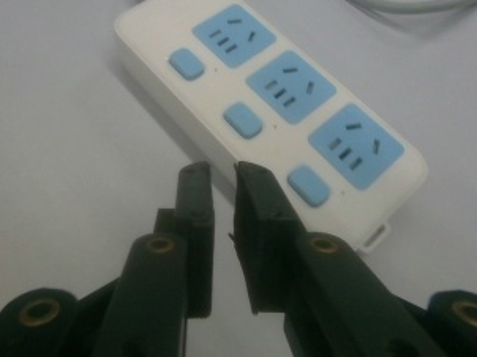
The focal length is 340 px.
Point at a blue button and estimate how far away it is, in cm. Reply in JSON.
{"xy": [307, 188], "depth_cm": 14.8}
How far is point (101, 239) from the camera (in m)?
0.168
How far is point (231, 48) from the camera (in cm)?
18.0
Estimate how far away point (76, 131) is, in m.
0.190
